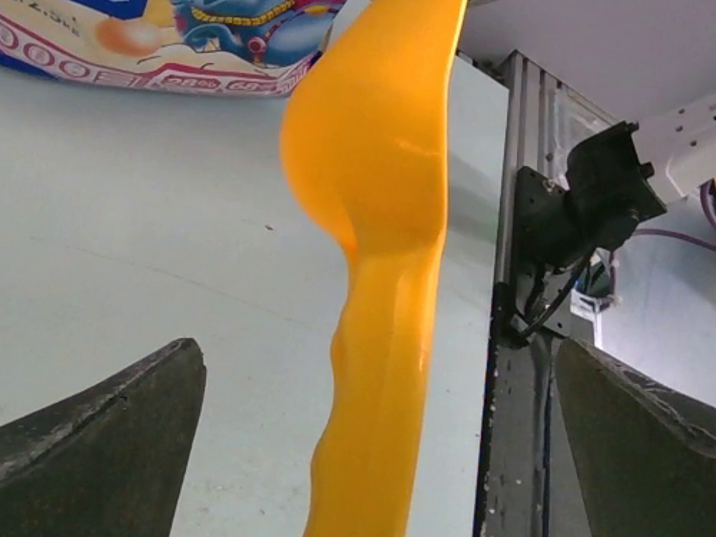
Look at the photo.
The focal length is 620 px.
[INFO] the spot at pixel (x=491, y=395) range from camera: 514 mm.
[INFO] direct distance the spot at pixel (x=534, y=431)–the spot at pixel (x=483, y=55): 526 mm.
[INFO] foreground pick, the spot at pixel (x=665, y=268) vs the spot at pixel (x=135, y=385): The spot at pixel (x=135, y=385).
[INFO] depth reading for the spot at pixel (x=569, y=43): 784 mm.
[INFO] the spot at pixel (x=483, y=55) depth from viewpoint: 824 mm.
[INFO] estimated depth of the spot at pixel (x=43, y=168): 421 mm.
